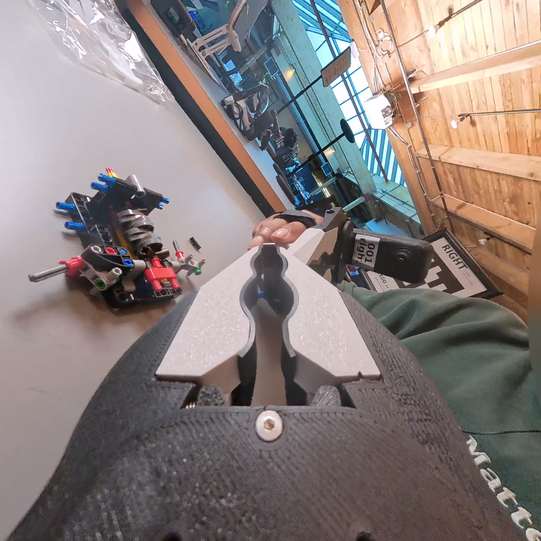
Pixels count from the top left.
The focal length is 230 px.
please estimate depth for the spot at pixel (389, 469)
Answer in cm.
4
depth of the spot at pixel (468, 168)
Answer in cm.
408
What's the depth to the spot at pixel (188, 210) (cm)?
30
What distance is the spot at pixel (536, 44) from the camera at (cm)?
223
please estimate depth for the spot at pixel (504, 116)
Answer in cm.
299
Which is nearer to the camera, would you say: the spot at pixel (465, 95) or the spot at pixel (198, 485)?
spot at pixel (198, 485)
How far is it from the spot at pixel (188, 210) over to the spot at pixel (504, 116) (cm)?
461
